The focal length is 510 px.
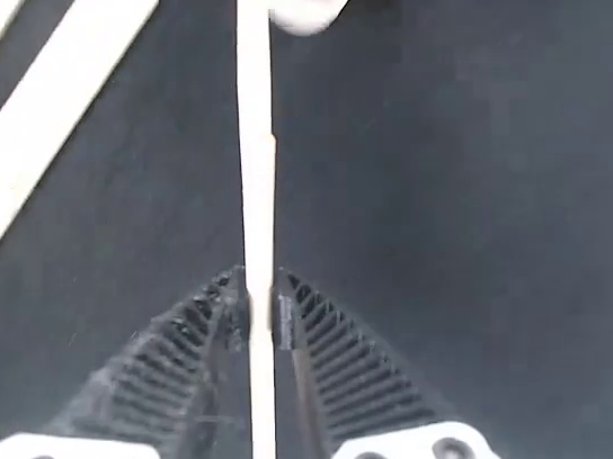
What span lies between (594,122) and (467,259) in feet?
0.313

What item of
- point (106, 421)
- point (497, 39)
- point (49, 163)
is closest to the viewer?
point (106, 421)

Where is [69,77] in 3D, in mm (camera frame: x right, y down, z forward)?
(-97, -63, 206)

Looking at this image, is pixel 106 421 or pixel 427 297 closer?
pixel 106 421

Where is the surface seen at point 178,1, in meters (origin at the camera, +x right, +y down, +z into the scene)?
(-0.054, -0.096, 0.213)

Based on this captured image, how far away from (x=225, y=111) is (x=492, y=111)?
12.8 centimetres

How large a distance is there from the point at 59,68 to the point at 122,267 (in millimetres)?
86

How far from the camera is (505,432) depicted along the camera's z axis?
0.872 feet

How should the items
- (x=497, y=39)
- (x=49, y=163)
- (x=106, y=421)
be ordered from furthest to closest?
(x=497, y=39), (x=49, y=163), (x=106, y=421)

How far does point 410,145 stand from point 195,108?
0.100 meters

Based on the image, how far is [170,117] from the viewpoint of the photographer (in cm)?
21.6

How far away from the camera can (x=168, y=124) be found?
0.216m

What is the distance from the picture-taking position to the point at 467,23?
0.242 meters

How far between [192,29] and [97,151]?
65 mm

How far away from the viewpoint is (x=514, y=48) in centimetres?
24.9

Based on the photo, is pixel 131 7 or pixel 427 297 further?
pixel 427 297

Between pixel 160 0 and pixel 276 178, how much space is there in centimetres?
8.9

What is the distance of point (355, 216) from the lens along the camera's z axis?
0.782 ft

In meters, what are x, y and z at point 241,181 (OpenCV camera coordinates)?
(-0.029, -0.021, 0.225)

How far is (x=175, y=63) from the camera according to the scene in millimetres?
215

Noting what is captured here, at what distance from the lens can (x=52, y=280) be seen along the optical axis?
0.692 feet

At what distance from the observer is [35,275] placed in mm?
209

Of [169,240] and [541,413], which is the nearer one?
[169,240]
